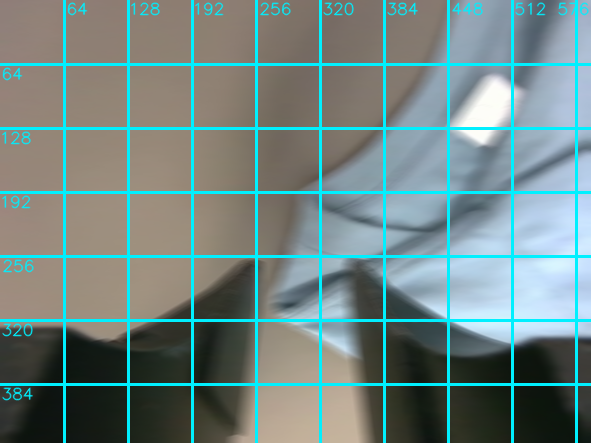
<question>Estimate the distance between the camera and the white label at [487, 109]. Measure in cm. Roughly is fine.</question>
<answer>15</answer>
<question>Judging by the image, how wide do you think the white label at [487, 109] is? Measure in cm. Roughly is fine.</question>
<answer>2</answer>
